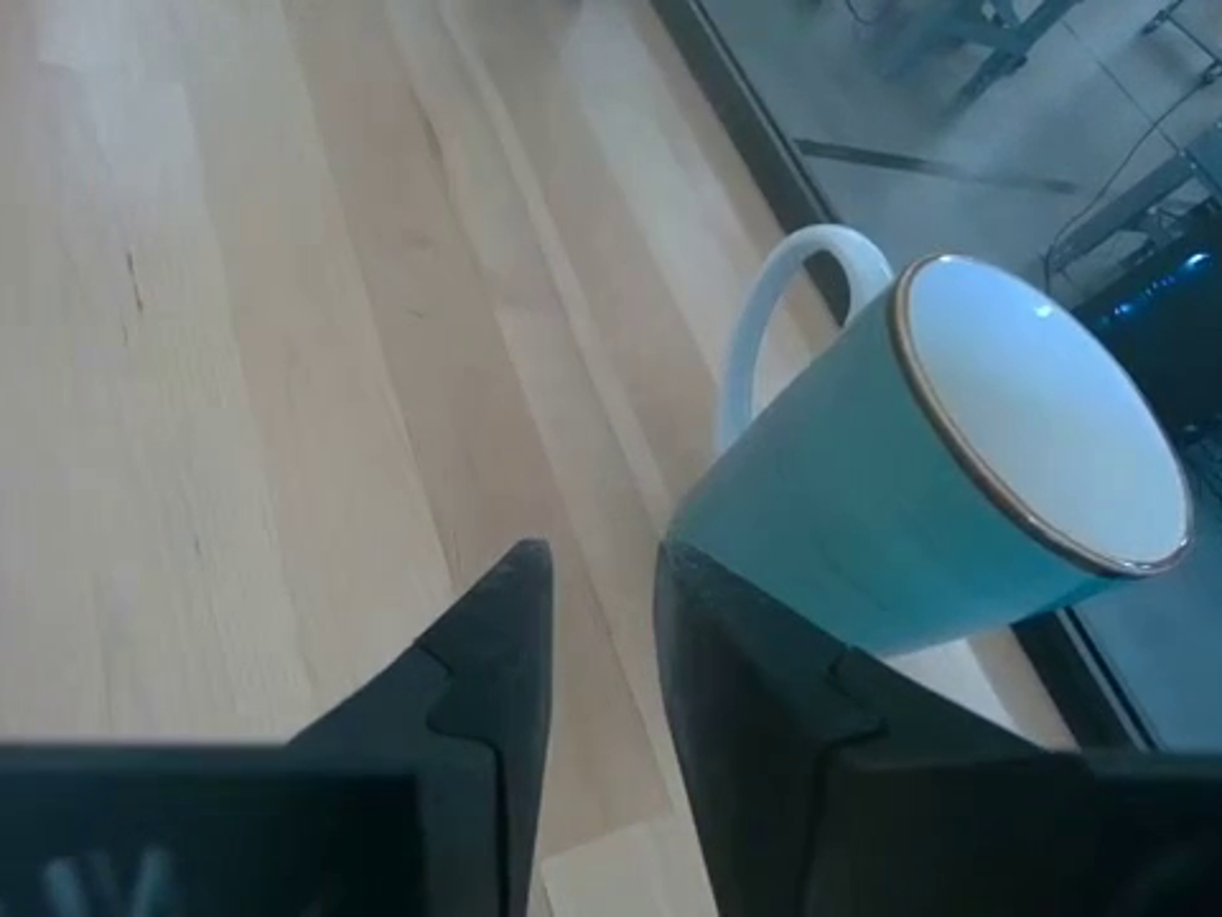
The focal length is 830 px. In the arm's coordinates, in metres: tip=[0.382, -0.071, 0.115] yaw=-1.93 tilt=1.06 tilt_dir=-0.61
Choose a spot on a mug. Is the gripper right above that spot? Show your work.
Mug: at (945, 487)
Going straight down, the gripper lands at: (356, 819)
Offset right in the image: about 0.104 m
Offset up in the image: about 0.058 m
Image right, in the arm's axes = (cos(yaw), sin(yaw)) = (cos(-1.93), sin(-1.93)) = (-0.352, -0.936)
Image up, in the arm's axes = (-sin(yaw), cos(yaw)) = (0.936, -0.352)
Move = offset right * image right + offset up * image up = 0.104 * (-0.352, -0.936) + 0.058 * (0.936, -0.352) = (0.018, -0.118) m
Goal = tip + move = (0.382, -0.071) + (0.018, -0.118) = (0.400, -0.189) m
Distance to move = sqrt(0.018^2 + (-0.118)^2) = 0.119 m
Lined up (within 0.02 m)? 0.119 >= 0.02, so no
